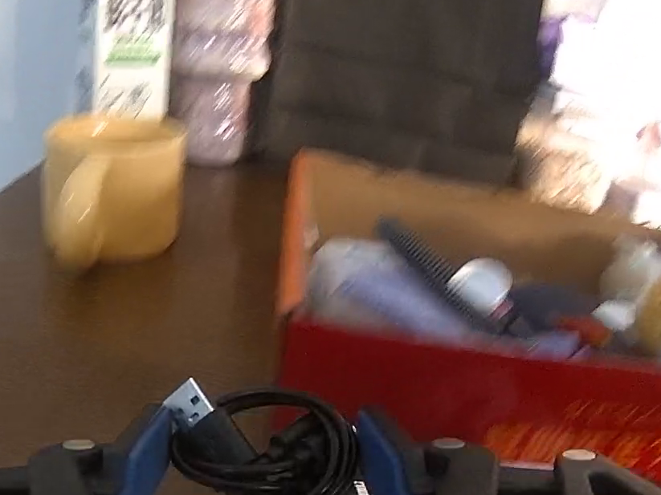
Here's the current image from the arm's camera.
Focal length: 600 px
Q1. Width of the yellow mug at pixel (111, 176) please. Answer in metres. Format: JSON
A1. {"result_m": 0.093}

Q2. Of the two, the black paper bag at pixel (405, 59) and the yellow mug at pixel (111, 176), which one is farther back? Format: JSON
A2. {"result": "black paper bag"}

Q3. How far is the red cardboard box at pixel (646, 415) from the yellow mug at pixel (111, 176) (metres)? Format: JSON
A3. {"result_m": 0.315}

